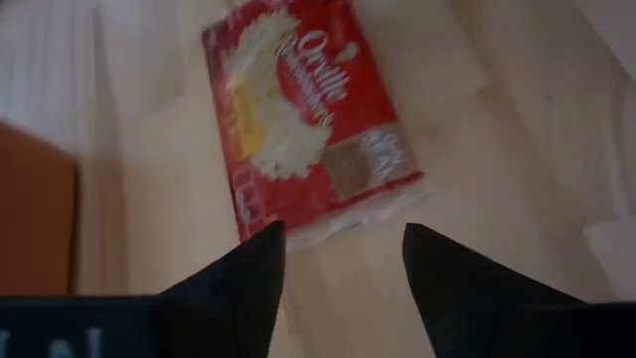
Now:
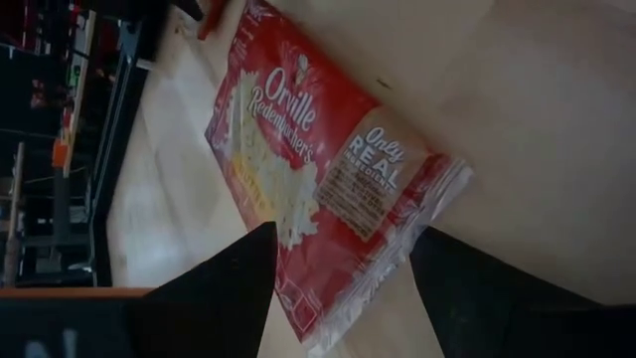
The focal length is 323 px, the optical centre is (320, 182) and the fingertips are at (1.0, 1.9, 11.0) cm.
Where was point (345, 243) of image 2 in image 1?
[323, 194]
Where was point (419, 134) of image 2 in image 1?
[411, 150]
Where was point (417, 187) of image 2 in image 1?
[396, 185]
